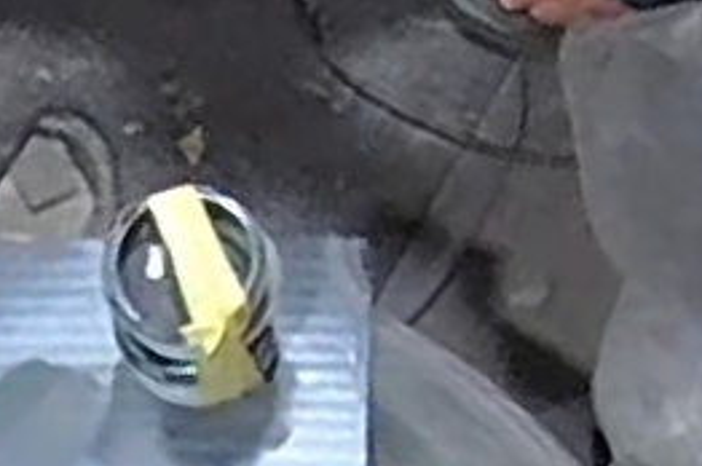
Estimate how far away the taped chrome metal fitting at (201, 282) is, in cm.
65.7
